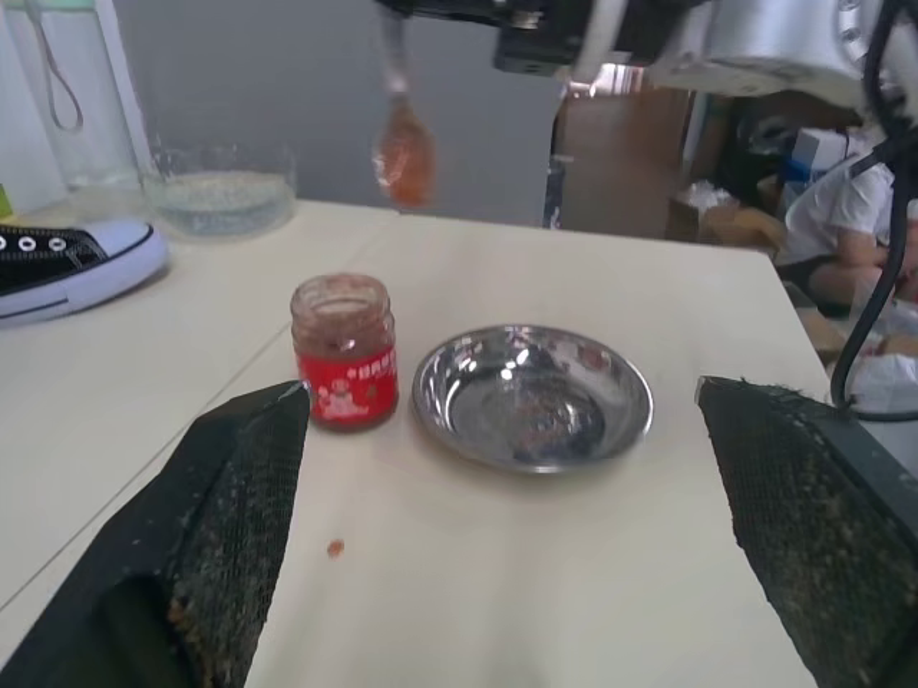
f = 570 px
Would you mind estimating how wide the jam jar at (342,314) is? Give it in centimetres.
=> 5.4 centimetres
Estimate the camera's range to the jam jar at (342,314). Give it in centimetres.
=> 29.9 centimetres
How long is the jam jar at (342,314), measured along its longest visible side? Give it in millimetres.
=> 91 millimetres
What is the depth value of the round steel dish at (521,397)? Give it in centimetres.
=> 36.4 centimetres
